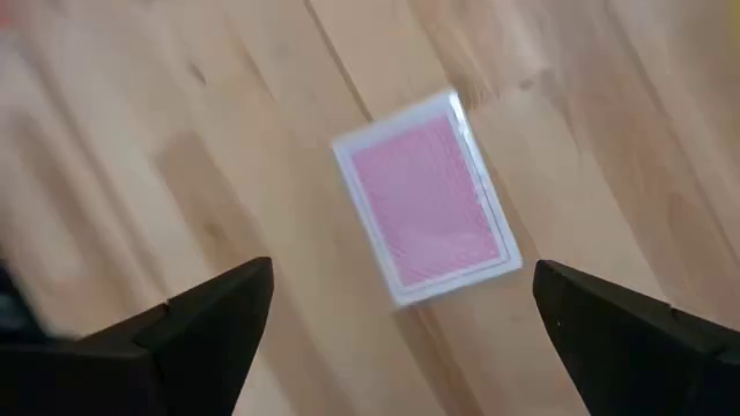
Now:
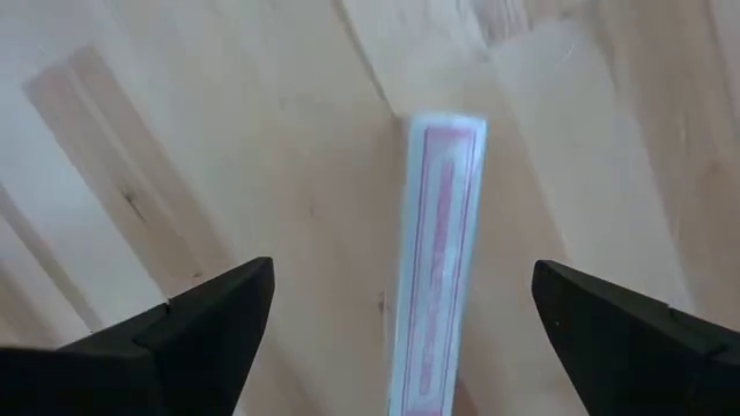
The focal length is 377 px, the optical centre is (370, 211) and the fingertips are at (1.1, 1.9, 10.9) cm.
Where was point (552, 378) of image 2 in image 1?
[552, 387]
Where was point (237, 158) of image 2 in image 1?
[286, 199]
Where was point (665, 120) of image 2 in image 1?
[622, 164]
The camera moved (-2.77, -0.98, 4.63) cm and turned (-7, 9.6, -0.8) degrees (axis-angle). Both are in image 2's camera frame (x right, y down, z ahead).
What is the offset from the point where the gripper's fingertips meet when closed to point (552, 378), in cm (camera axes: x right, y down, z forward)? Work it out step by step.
Match in image 1: (552, 387)
Lens distortion: small
Without the rotation = (552, 387) rotated by (7, -9.6, 0.8) degrees = (471, 327)
Disparity in x = 471 − 552 = -81 px
Pixels from centre = 471 − 370 = 101 px
Depth = (focal length × move right − pixels from centre × move ahead) / disparity = (377 × (-2.77) − 101 × 4.63) / (-81) = (-1044.29 − 467.63) / (-81) = -1511.92 / (-81) = 18.7 cm
Right of the camera ≈ 9.1 cm
Down from the camera ≈ 8.4 cm
Offset = (right, down, depth) − fingertips = (9.1, 8.4, 18.7) − (1.1, 1.9, 10.9) = (8.0, 6.5, 7.8) cm
Between the fingers? no
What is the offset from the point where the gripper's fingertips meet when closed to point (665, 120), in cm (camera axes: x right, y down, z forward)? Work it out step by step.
Match in image 1: (622, 164)
Lens distortion: small
Without the rotation = (622, 164) rotated by (7, -9.6, 0.8) degrees = (544, 126)
Disparity in x = 544 − 665 = -121 px
Pixels from centre = 544 − 370 = 174 px
Depth = (focal length × move right − pixels from centre × move ahead) / disparity = (377 × (-2.77) − 174 × 4.63) / (-121) = (-1044.29 − 805.62) / (-121) = -1849.91 / (-121) = 15.3 cm
Right of the camera = (x − centre x) × depth / focal length = (665 − 370) × 15.3 / 377 = 12.0 cm
Down from the camera = (y − centre y) × depth / focal length = (120 − 211) × 15.3 / 377 = -3.7 cm
Offset = (right, down, depth) − fingertips = (12.0, -3.7, 15.3) − (1.1, 1.9, 10.9) = (10.9, -5.6, 4.4) cm
Between the fingers? no
